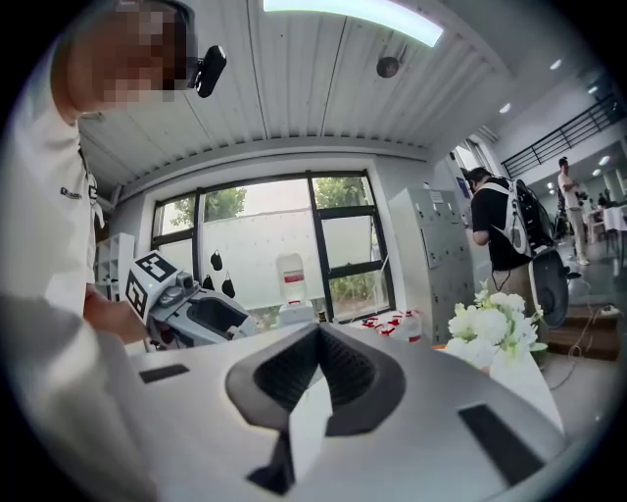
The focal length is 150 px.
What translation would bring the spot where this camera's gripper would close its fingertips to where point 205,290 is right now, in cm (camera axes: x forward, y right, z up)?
(11.1, -19.5, -2.0)

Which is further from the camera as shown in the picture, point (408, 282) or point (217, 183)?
point (217, 183)

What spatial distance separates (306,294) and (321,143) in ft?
6.275

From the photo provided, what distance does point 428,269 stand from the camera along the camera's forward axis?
1308 millimetres

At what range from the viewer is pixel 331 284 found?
1949mm

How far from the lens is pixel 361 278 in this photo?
2030 millimetres

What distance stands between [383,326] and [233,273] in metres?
1.887

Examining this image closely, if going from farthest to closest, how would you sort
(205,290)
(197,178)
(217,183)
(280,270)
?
(217,183) → (197,178) → (280,270) → (205,290)

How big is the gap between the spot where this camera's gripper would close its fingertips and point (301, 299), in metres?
1.303

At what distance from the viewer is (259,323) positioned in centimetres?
175.2

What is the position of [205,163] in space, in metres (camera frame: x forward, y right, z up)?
(1.510, -1.521, 1.150)

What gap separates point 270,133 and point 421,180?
7.904 feet

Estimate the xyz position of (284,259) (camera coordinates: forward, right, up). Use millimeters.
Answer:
(1357, -325, -93)

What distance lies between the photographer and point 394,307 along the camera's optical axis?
1.923m

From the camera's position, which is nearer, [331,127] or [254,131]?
[254,131]

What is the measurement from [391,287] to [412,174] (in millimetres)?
1861

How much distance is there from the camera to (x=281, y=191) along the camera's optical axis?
2053mm

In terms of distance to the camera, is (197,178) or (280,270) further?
(197,178)

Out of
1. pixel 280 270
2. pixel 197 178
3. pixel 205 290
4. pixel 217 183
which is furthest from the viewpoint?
pixel 217 183

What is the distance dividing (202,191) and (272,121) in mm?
1464

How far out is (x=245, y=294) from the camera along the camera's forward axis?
1.778m

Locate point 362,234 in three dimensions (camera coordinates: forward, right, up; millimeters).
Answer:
(2116, 644, 215)

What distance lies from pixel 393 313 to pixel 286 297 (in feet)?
4.998

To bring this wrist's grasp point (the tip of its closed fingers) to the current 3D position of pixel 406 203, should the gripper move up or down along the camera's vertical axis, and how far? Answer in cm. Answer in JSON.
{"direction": "up", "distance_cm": 57.3}

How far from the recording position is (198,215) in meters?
1.745

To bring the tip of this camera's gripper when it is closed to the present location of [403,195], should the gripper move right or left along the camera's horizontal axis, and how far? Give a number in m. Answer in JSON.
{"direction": "right", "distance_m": 0.972}

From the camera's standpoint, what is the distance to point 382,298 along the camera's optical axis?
2051 mm
